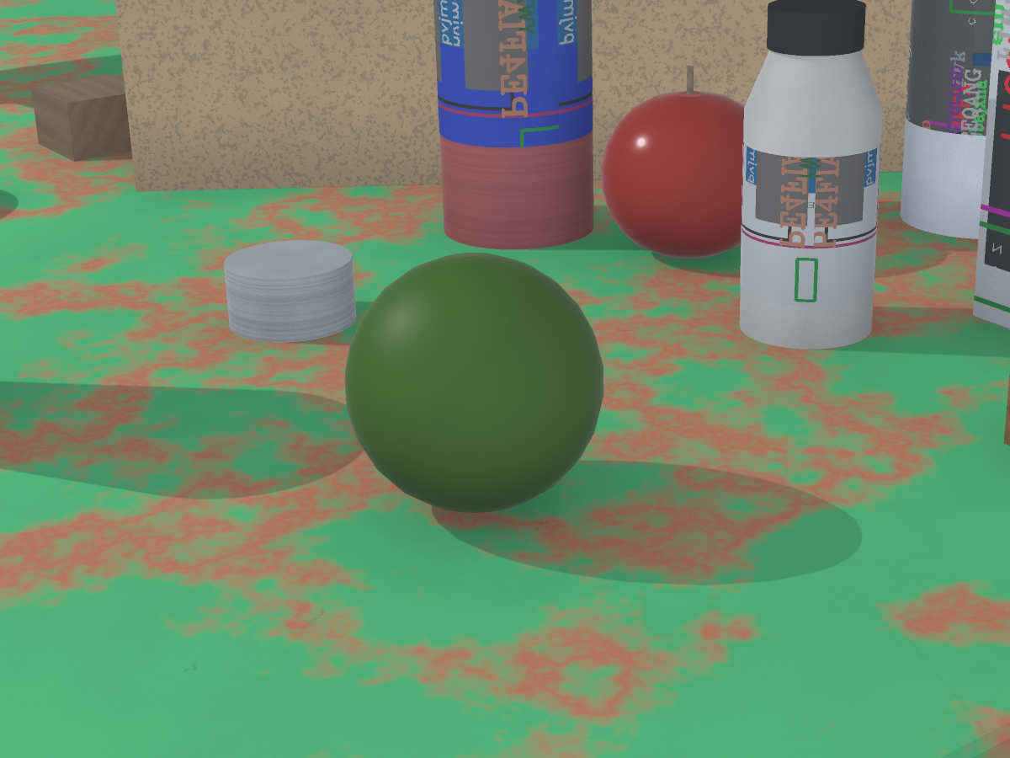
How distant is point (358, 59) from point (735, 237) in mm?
201

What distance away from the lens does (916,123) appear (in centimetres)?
66.6

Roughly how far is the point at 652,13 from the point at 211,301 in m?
0.24

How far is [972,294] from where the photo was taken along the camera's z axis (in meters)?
0.60

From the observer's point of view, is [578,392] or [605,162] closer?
[578,392]

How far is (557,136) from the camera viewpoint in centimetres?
65.5

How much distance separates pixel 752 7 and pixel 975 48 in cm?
12.1

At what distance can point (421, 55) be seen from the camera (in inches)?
29.14

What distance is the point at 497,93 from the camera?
2.118ft

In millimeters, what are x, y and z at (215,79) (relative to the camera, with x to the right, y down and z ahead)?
(-124, -128, 745)

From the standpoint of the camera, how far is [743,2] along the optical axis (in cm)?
73.1

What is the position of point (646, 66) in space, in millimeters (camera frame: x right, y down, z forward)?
(60, -133, 741)

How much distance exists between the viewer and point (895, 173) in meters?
0.76

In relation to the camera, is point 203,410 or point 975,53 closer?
point 203,410

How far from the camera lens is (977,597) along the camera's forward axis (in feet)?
1.33

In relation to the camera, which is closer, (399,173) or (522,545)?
(522,545)

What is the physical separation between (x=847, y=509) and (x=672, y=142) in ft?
0.68
